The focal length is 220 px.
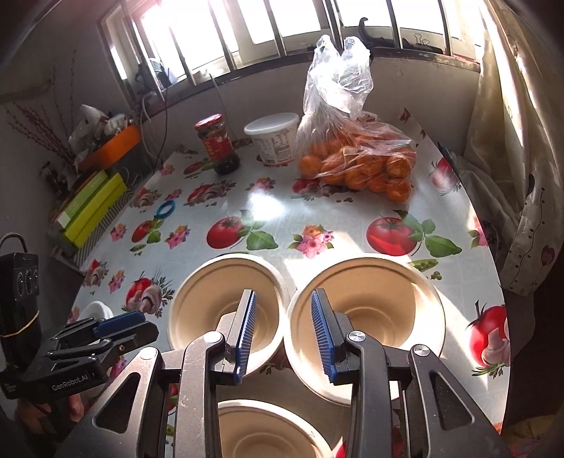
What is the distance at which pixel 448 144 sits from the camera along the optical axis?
0.41 m

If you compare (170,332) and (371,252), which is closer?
(170,332)

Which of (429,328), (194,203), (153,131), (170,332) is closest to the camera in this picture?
(429,328)

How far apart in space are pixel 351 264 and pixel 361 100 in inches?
7.05

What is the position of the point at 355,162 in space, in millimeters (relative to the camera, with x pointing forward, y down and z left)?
(298, -115, -110)

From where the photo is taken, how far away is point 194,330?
0.21 m

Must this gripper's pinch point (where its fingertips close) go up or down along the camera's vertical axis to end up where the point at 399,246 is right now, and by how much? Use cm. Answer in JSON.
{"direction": "up", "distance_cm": 2.8}

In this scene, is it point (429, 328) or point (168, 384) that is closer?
point (168, 384)

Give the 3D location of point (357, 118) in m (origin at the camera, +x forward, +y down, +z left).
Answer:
(0.300, -0.198, -0.125)

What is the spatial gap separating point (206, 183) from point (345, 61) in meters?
0.40

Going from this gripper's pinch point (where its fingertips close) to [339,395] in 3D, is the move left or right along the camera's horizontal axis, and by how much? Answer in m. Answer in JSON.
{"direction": "right", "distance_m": 0.039}

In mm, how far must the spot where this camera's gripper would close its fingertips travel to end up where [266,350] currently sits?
61

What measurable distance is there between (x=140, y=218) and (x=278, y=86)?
485 mm

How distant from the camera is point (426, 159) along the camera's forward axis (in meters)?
0.32

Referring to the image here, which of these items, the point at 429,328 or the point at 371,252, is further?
the point at 371,252

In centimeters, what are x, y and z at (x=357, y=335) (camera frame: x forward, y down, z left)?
(7.8, 3.9, -3.1)

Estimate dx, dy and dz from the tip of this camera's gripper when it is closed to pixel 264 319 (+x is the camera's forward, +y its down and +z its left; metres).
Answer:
(0.090, 0.048, 0.019)

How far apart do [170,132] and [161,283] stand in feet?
1.84

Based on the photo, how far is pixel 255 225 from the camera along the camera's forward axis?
0.33m

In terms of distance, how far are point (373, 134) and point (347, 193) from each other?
0.364 feet

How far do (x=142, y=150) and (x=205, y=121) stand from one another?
0.44m

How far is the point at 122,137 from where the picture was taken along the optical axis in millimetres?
526

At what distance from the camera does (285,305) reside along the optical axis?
17.7 cm

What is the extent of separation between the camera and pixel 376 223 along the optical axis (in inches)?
10.85

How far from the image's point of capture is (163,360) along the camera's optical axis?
0.07 m

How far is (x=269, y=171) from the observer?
1.432 ft

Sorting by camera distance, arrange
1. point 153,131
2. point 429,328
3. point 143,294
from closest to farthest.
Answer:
point 429,328 → point 143,294 → point 153,131
